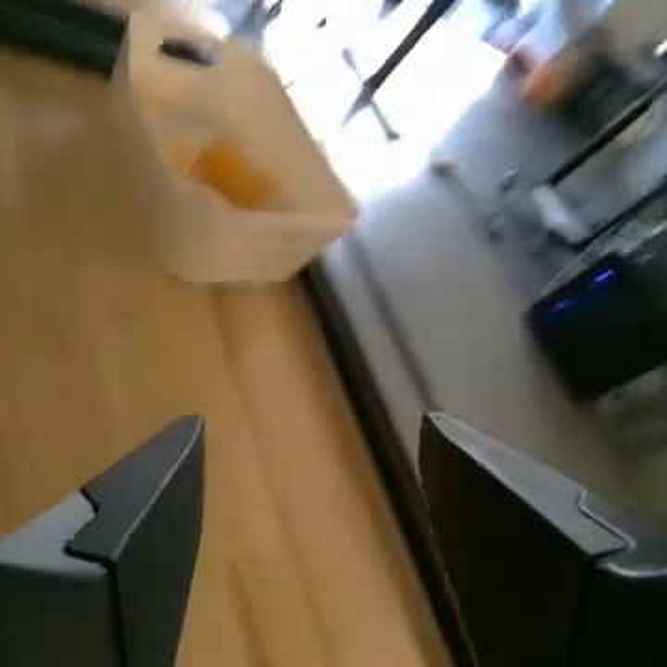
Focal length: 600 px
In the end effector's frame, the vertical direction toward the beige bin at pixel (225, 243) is down.
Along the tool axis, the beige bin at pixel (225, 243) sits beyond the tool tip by 0.30 m.
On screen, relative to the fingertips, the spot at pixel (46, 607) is lower.
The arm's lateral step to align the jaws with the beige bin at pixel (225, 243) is 0.04 m left.
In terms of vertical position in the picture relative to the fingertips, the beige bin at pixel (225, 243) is further up.
